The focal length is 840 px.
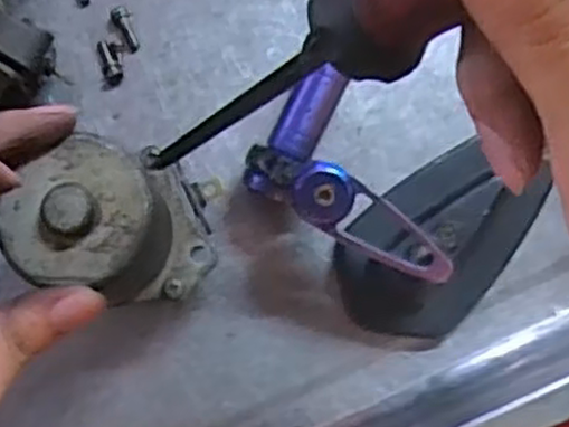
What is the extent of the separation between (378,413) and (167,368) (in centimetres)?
8.9

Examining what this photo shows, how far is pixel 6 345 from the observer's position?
0.778 ft

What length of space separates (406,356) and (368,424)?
0.03 metres

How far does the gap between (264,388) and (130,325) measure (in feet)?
0.20

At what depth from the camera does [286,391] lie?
1.157 feet

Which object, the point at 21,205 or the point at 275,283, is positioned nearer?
the point at 21,205

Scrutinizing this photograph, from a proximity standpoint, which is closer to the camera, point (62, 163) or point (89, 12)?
point (62, 163)

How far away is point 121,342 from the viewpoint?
35.3 cm

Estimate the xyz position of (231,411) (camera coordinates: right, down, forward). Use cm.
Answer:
(-2.2, 8.3, 35.1)

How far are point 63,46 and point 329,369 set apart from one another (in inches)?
7.15

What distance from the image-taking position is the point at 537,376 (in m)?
0.34

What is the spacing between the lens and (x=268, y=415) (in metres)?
0.35

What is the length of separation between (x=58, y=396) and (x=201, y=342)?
6.5cm

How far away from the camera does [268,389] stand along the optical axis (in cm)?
35.3

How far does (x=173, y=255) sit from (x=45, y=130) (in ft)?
0.28

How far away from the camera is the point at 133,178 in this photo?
0.820 ft

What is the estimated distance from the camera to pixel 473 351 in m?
0.35

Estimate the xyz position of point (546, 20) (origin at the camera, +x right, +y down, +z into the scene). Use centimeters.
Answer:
(3.6, -2.6, 12.0)

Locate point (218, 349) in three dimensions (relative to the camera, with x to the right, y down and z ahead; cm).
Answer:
(-2.8, 5.7, 35.4)

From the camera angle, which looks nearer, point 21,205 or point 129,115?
point 21,205

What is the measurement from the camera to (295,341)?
1.169ft
